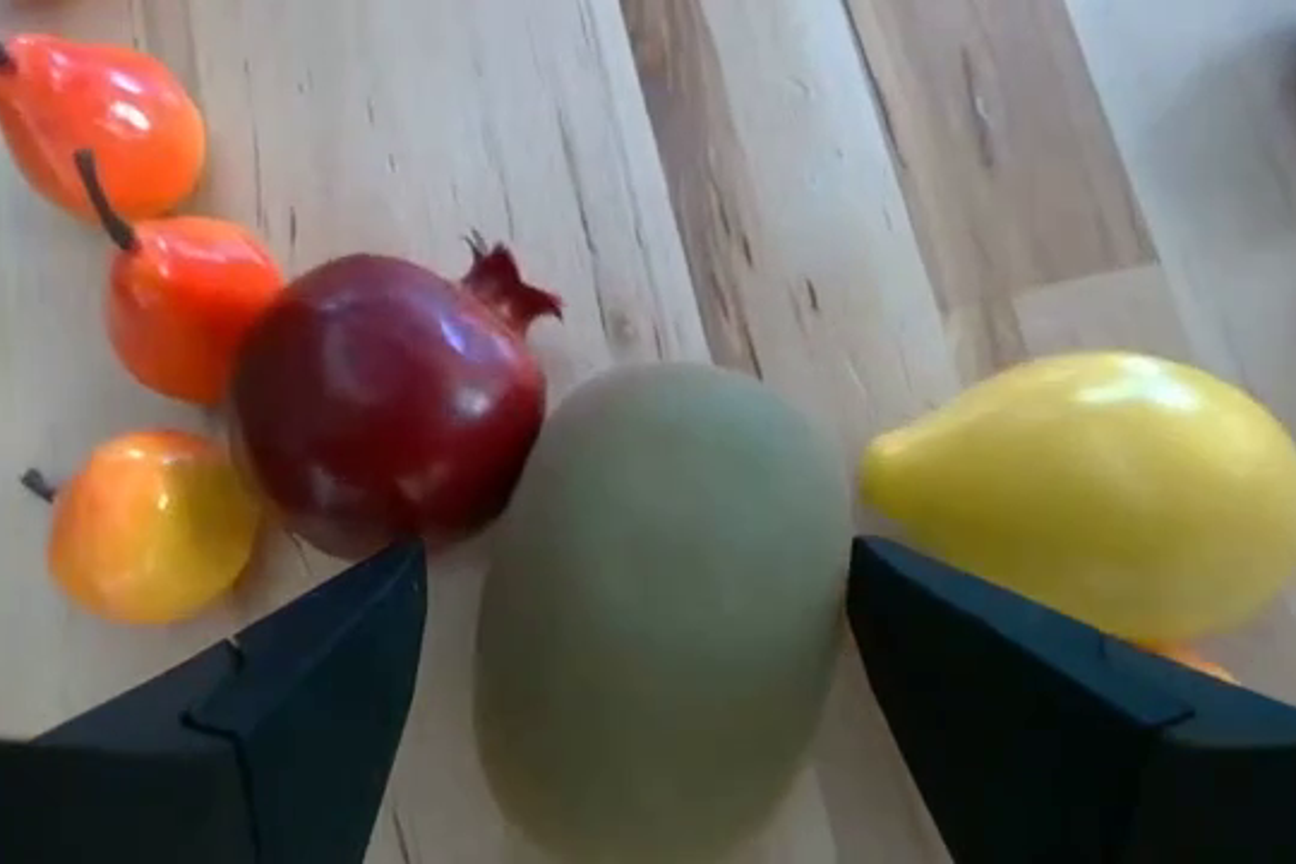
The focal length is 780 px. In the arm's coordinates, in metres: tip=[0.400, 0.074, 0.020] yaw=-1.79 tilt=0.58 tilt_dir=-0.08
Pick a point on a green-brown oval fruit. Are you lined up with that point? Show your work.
Green-brown oval fruit: pixel (661, 598)
Spot straight below the gripper: (652, 565)
Gap right in the picture ≈ 0.001 m
Gap up in the picture ≈ -0.005 m
Picture right, in the arm's axes = (cos(yaw), sin(yaw)) = (cos(-1.79), sin(-1.79)) = (-0.217, -0.976)
Picture up, in the arm's axes = (-sin(yaw), cos(yaw)) = (0.976, -0.217)
Move = gap right × picture right + gap up × picture up = 0.001 × (-0.217, -0.976) + (-0.005) × (0.976, -0.217) = (-0.005, 0.000) m
Target = tip + move = (0.400, 0.074) + (-0.005, 0.000) = (0.395, 0.074) m
Distance to move = √((-0.005)² + 0.000²) = 0.005 m
Lined up (within 0.02 m)? 0.005 < 0.02, so yes
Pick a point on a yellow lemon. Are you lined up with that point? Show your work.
Yellow lemon: pixel (1093, 490)
Spot straight below the gripper: (652, 565)
Gap right in the picture ≈ 0.062 m
Gap up in the picture ≈ 0.010 m
Picture right, in the arm's axes = (cos(yaw), sin(yaw)) = (cos(-1.79), sin(-1.79)) = (-0.217, -0.976)
Picture up, in the arm's axes = (-sin(yaw), cos(yaw)) = (0.976, -0.217)
Move = gap right × picture right + gap up × picture up = 0.062 × (-0.217, -0.976) + 0.010 × (0.976, -0.217) = (-0.004, -0.063) m
Target = tip + move = (0.400, 0.074) + (-0.004, -0.063) = (0.396, 0.011) m
Distance to move = √((-0.004)² + (-0.063)²) = 0.063 m
Lined up (within 0.02 m)? 0.063 ≥ 0.02, so no
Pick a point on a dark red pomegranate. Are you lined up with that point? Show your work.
Dark red pomegranate: pixel (385, 394)
Spot straight below the gripper: (652, 565)
Gap right in the picture ≈ -0.037 m
Gap up in the picture ≈ 0.023 m
Picture right, in the arm's axes = (cos(yaw), sin(yaw)) = (cos(-1.79), sin(-1.79)) = (-0.217, -0.976)
Picture up, in the arm's axes = (-sin(yaw), cos(yaw)) = (0.976, -0.217)
Move = gap right × picture right + gap up × picture up = -0.037 × (-0.217, -0.976) + 0.023 × (0.976, -0.217) = (0.030, 0.031) m
Target = tip + move = (0.400, 0.074) + (0.030, 0.031) = (0.430, 0.105) m
Distance to move = √(0.030² + 0.031²) = 0.043 m
Lined up (within 0.02 m)? 0.043 ≥ 0.02, so no
